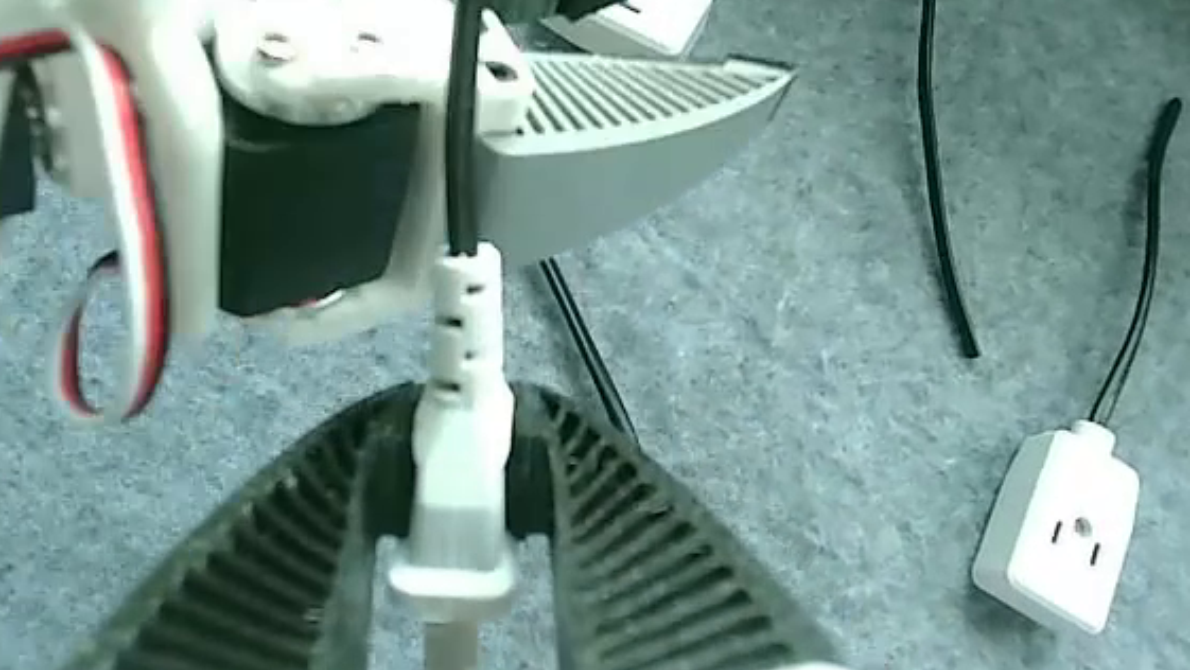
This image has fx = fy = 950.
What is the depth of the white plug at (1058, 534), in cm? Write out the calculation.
True size ≈ 5.7 cm
Edges: (1031, 618), (1095, 425)
Size in pixels = √((1095 - 1031)² + (618 - 425)²) = 203 px
Distance = focal length × true size / size in pixels = 950 × 5.7 / 203 = 26.7 cm
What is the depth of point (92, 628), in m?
0.235
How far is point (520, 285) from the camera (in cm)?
27.5
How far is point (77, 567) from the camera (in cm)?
23.8
